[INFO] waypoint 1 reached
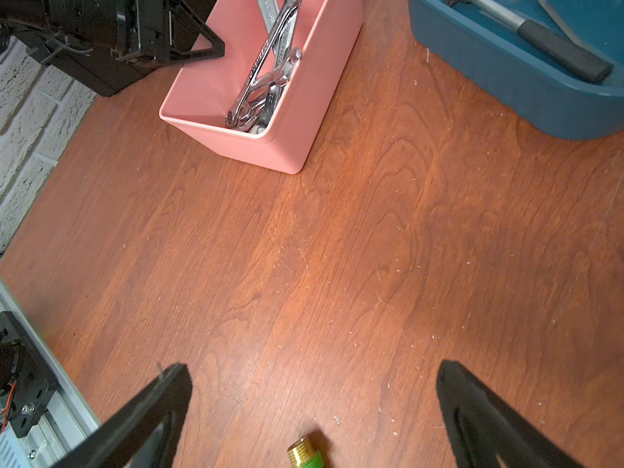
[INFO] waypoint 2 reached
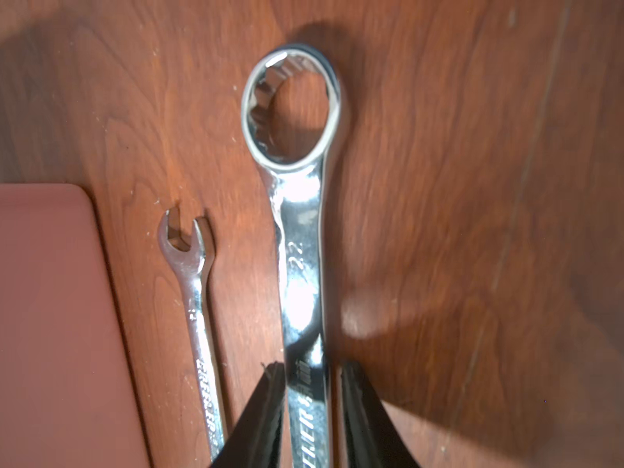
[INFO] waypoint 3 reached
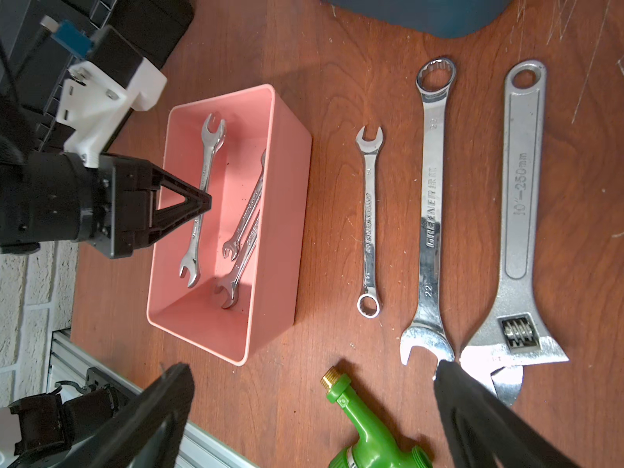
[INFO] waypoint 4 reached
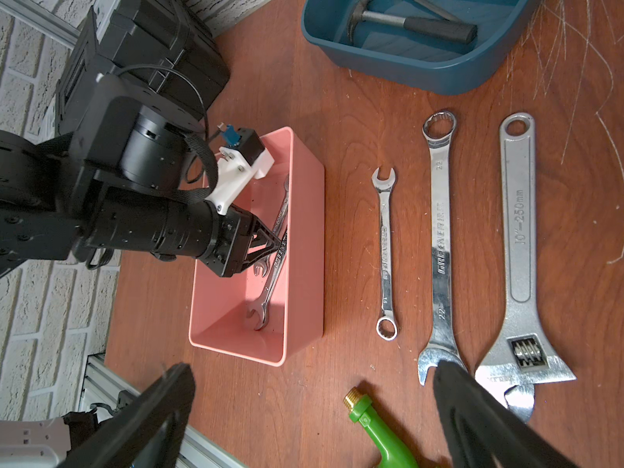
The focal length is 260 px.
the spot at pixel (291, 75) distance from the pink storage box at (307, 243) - 11 in
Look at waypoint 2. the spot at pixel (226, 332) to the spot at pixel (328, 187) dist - 3 in
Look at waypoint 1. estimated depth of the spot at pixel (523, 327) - 7 in
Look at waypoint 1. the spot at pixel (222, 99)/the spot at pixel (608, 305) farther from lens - the spot at pixel (222, 99)
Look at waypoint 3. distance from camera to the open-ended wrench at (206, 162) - 12 in
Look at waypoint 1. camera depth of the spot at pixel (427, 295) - 9 in
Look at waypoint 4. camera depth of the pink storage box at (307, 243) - 12 in
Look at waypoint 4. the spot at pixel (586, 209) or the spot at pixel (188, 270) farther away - the spot at pixel (188, 270)
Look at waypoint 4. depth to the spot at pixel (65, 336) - 26 in
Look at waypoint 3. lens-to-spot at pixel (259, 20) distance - 14 in
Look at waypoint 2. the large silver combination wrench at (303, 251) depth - 3 in
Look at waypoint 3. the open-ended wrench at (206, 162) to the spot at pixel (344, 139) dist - 6 in
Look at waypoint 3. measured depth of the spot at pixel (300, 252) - 12 in
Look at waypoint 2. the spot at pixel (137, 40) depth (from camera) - 4 in
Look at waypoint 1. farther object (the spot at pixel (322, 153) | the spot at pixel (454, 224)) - the spot at pixel (322, 153)
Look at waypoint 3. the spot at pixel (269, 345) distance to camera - 13 in
